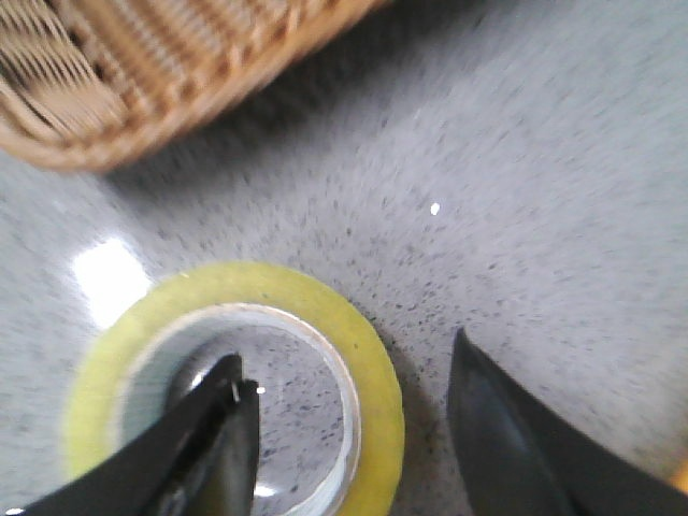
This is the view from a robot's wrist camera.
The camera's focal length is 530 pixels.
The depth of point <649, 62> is 27.0 cm.
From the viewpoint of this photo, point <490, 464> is 8.9 cm away.
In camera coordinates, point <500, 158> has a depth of 25.3 cm.
